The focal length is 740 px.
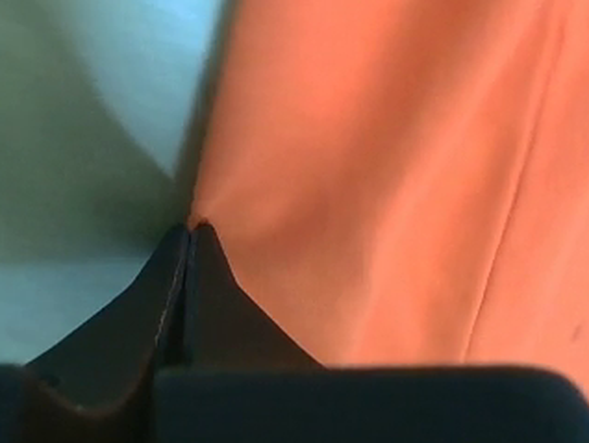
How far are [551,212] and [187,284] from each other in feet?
0.34

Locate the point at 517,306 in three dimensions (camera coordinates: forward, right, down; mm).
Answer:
(192, 55, 21)

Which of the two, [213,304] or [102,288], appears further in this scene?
[102,288]

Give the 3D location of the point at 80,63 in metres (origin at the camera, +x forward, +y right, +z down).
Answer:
(0.126, -0.038, -0.028)

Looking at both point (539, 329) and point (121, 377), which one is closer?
point (121, 377)

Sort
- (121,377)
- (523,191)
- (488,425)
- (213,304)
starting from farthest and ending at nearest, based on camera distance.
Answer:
(523,191) → (213,304) → (121,377) → (488,425)

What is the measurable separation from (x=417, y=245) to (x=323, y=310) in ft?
0.09

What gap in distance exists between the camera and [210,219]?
147 mm

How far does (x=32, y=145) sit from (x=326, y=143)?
0.190 ft

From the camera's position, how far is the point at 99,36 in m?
0.12

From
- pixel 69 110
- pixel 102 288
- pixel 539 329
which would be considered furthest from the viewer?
pixel 539 329

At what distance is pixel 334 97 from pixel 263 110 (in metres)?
0.01

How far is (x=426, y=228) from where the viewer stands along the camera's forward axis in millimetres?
170

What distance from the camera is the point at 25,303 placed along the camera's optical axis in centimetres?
14.6

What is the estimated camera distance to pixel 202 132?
0.14m

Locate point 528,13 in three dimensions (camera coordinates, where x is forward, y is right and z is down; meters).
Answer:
(0.149, 0.047, -0.042)

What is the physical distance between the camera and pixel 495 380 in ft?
0.12

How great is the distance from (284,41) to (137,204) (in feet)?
0.14

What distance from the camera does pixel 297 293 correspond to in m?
0.16

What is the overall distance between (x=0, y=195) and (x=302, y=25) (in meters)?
0.07

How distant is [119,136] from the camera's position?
13.6 cm

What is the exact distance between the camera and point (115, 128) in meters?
0.14

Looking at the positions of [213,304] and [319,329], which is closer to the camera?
[213,304]
